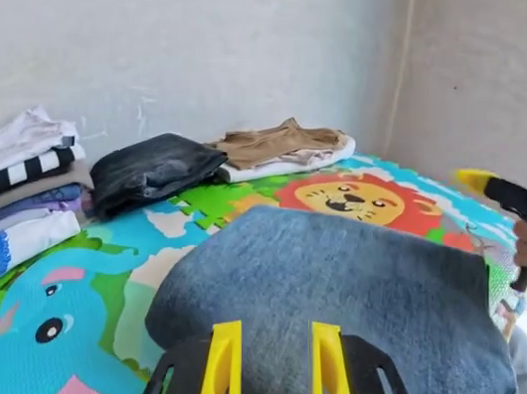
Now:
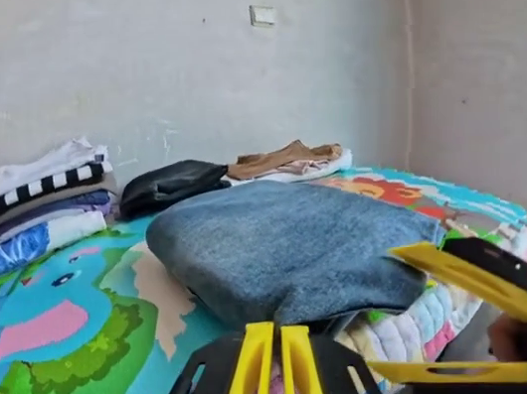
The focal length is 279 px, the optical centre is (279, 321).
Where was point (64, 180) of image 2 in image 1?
[23, 173]
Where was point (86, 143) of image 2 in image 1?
[44, 116]
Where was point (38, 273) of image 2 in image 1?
[5, 306]
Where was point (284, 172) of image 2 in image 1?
[288, 161]
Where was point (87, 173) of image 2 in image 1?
[52, 161]
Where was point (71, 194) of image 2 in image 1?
[32, 191]
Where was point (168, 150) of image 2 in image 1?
[143, 122]
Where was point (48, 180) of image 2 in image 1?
[2, 174]
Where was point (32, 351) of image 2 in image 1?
out of view
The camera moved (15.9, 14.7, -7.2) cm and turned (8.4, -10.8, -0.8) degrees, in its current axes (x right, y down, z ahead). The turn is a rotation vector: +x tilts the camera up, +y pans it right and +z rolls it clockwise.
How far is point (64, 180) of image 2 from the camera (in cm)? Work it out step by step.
Match in image 1: (23, 173)
Lens distortion: too large to triangulate
Depth ≈ 57.4 cm
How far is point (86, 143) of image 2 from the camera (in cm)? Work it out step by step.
Match in image 1: (44, 116)
Lens distortion: too large to triangulate
Depth ≈ 73.6 cm
